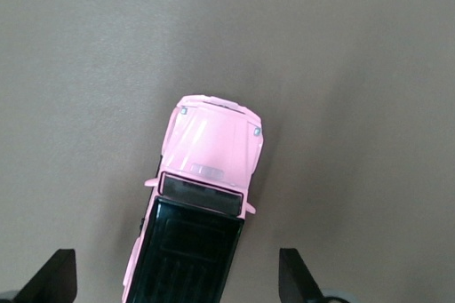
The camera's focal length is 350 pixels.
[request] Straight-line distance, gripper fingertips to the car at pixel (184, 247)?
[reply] Roughly 0.9 cm.
